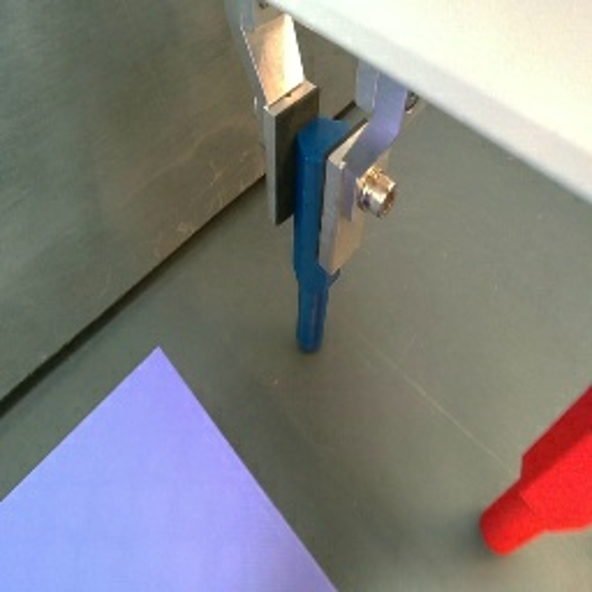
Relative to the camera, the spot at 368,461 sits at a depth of 7.0 inches.
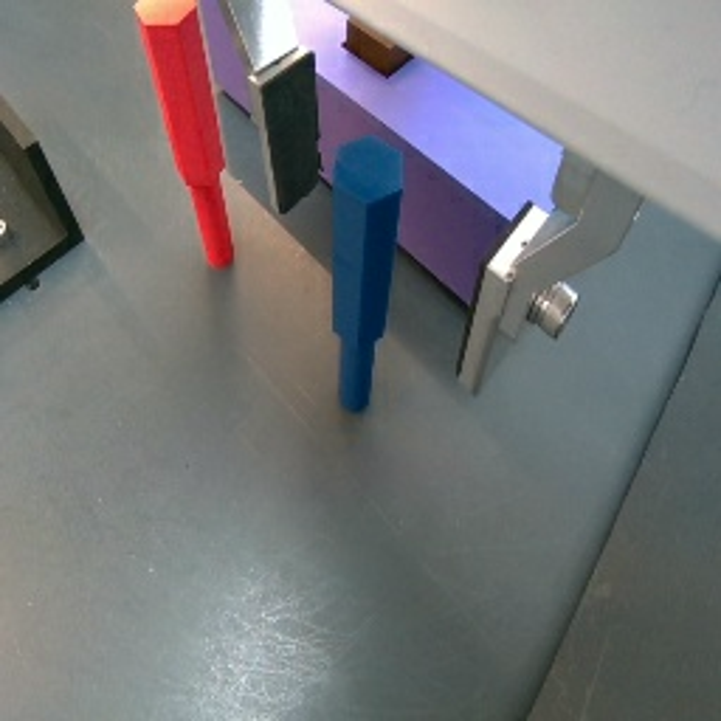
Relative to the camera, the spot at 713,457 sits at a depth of 6.8 inches.
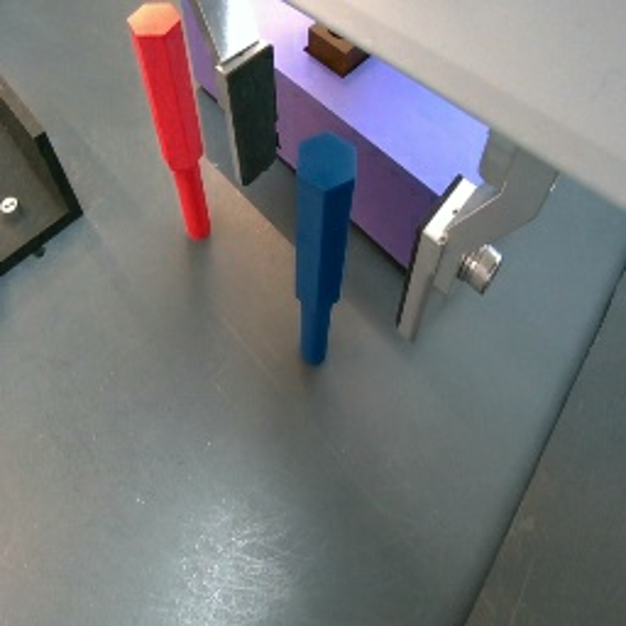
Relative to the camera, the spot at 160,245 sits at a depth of 9.4 inches.
